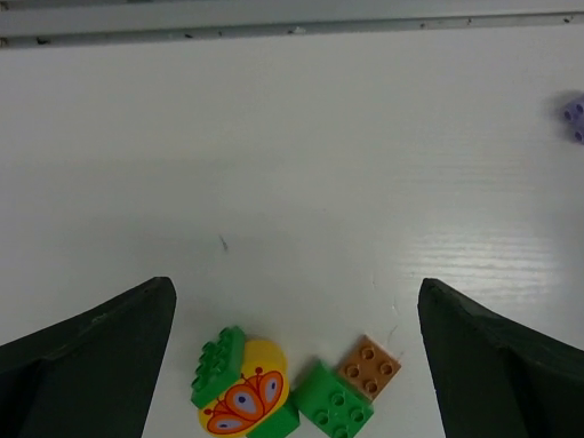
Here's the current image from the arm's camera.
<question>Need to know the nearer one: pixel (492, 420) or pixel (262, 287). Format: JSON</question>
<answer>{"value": "pixel (492, 420)"}</answer>
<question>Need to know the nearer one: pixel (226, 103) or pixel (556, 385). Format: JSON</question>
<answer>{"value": "pixel (556, 385)"}</answer>
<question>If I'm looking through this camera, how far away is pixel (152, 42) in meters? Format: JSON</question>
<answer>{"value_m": 0.342}</answer>
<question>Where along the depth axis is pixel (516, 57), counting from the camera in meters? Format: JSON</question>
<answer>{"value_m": 0.308}</answer>
